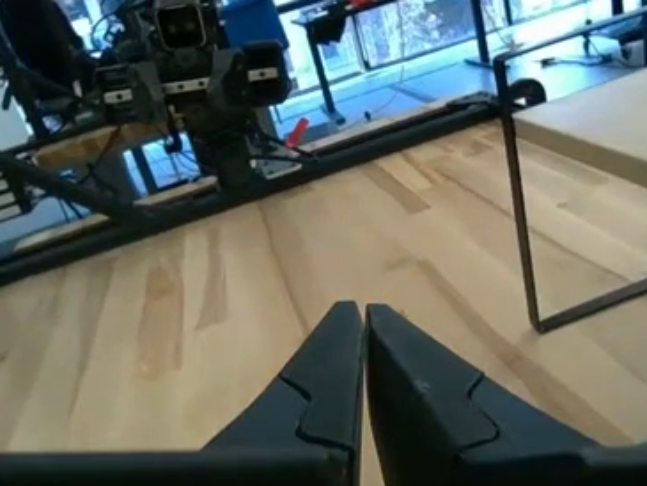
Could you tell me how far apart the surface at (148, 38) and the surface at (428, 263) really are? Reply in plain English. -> It's about 34.9 centimeters.
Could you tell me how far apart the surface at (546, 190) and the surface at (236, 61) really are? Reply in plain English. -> It's about 32.7 centimeters.
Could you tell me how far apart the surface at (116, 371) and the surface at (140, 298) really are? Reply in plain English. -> It's about 12.7 centimeters.
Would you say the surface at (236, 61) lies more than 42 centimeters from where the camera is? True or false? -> true
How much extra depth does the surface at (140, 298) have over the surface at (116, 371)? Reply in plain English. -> It's 11.6 centimeters deeper.
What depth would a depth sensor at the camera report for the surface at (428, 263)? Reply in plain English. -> Around 49.6 centimeters.
